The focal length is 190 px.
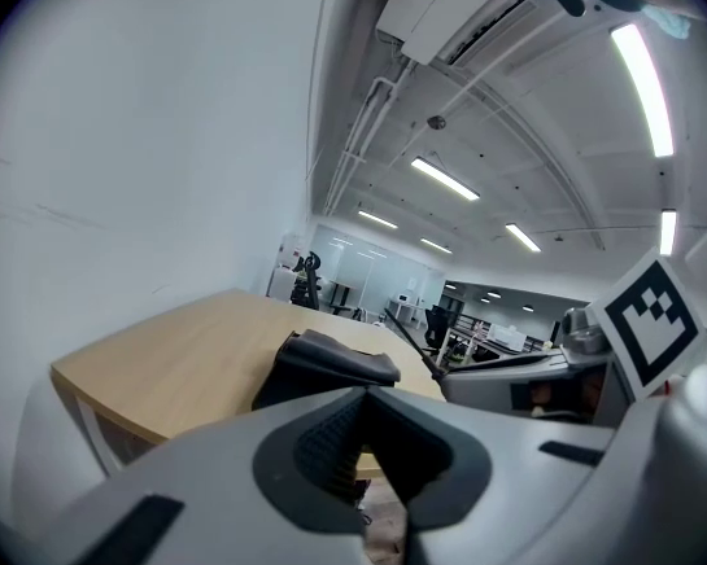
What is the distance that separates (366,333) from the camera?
96.6 centimetres

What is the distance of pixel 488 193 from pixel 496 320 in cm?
356.5

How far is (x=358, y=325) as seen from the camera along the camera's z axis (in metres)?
1.085

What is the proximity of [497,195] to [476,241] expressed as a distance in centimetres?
215.9

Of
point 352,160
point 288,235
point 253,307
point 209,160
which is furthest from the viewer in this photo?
point 352,160

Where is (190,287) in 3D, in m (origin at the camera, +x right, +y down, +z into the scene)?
(-0.605, 0.009, 0.611)

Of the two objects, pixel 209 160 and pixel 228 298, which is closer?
pixel 209 160

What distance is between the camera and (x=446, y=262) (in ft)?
17.351

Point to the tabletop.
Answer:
[165,363]

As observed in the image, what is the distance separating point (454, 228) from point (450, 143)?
306.7 centimetres

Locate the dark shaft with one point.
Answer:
(405,332)

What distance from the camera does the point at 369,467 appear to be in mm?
226

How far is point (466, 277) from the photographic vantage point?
510.4 cm

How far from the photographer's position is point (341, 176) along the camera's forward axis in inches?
138.76

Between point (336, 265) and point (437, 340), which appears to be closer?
point (437, 340)

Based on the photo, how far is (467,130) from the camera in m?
2.225

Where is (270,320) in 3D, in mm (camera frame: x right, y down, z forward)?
(-335, 152, 748)

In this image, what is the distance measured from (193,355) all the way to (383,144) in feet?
13.201

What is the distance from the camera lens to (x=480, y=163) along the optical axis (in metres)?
2.747
